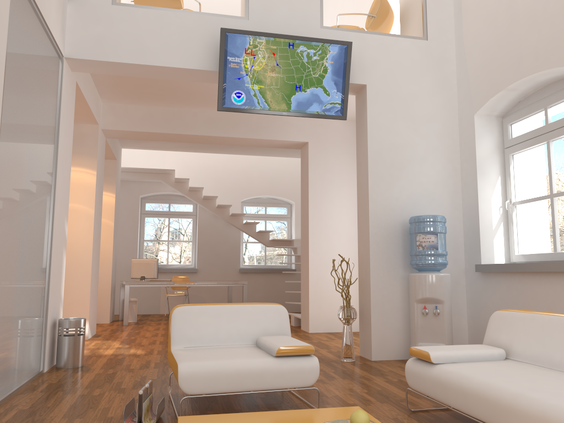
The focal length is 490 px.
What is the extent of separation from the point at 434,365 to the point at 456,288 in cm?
263

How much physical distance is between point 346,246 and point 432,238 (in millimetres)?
2882

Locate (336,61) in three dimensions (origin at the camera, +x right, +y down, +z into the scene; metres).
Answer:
(0.58, -1.58, 5.17)

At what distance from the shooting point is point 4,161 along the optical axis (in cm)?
329

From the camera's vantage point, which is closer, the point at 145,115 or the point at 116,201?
the point at 145,115

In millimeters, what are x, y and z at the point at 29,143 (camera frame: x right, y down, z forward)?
(-1978, -533, 3826)

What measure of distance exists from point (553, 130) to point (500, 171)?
0.78 m

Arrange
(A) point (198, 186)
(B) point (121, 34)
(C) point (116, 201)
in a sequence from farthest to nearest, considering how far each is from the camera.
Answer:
(A) point (198, 186) > (C) point (116, 201) > (B) point (121, 34)

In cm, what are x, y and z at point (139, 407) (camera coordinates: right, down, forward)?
(-83, 114, 285)

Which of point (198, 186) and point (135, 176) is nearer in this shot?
point (135, 176)

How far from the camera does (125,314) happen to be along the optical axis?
8.45m

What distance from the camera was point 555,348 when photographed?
9.09 ft

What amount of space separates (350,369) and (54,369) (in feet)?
9.11

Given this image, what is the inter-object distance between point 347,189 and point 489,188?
2.86 metres

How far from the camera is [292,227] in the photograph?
1196 cm

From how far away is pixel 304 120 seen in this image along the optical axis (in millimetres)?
7854

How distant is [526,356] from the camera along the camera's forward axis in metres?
2.95

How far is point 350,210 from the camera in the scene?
25.7 ft

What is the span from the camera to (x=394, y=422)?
2969 mm

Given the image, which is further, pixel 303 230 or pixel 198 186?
pixel 198 186

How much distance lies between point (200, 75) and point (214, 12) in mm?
679

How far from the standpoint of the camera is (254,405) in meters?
3.34

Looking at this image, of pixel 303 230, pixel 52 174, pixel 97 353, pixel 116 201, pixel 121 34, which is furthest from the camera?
pixel 116 201
